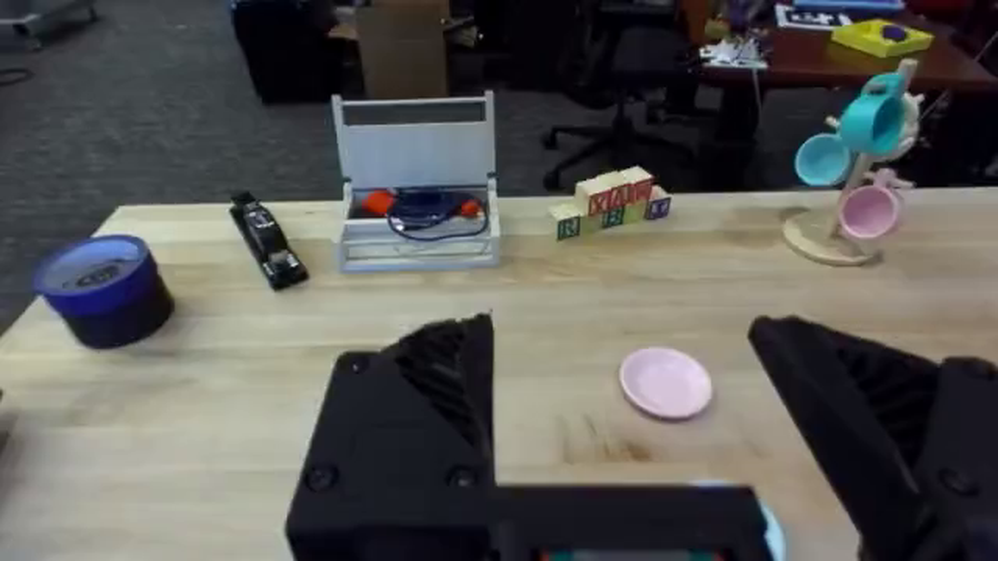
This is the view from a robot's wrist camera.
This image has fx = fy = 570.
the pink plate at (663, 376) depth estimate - 51 centimeters.
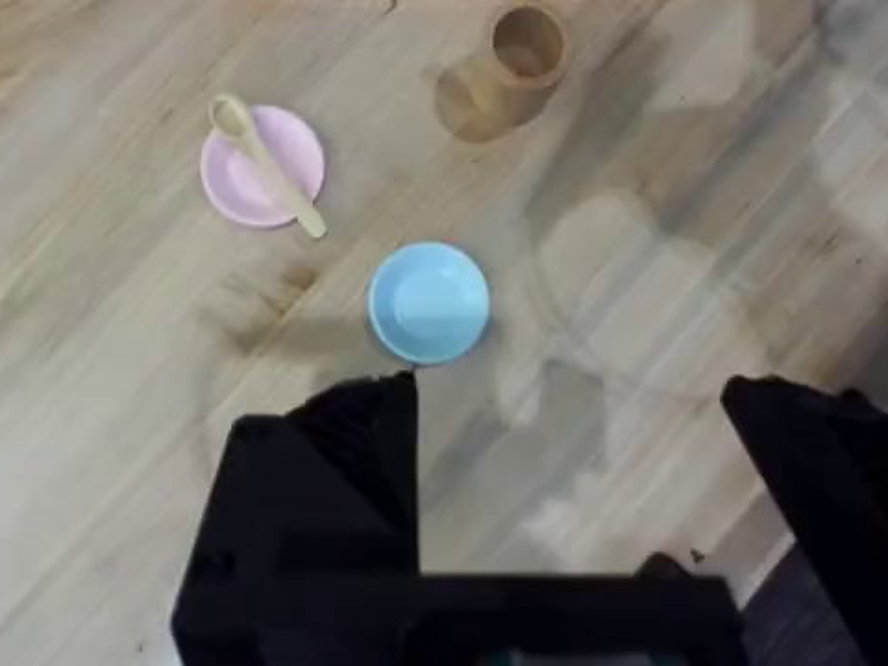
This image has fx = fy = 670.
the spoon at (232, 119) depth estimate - 43 centimeters.
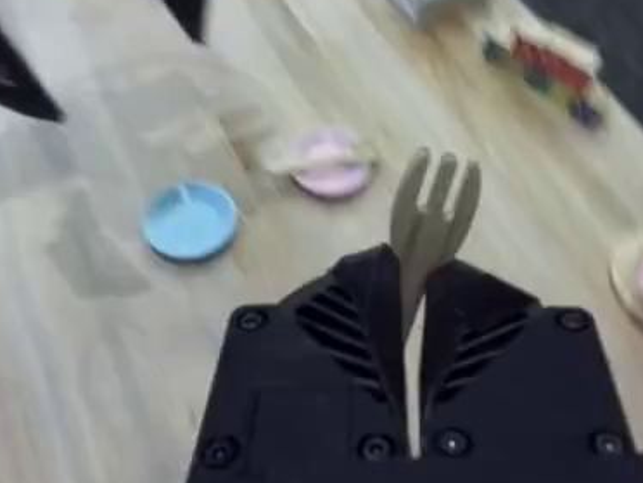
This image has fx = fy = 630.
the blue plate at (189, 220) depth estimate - 55 centimeters.
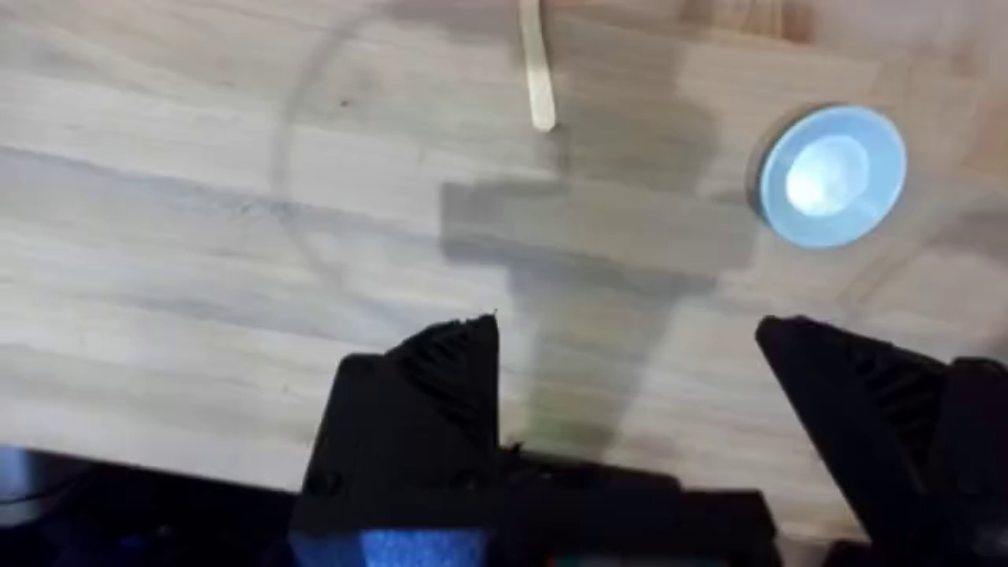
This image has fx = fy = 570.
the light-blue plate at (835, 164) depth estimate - 33 centimeters.
